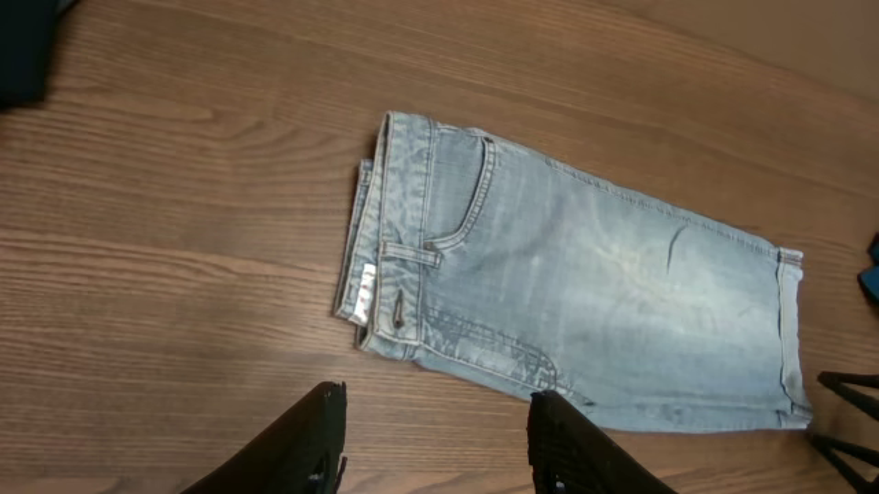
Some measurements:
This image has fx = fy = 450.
The scene depth at the shorts at (536, 280) is 408 millimetres.
Measured left/right from the fingertips, the shorts at (536, 280) sit 87 millimetres right.
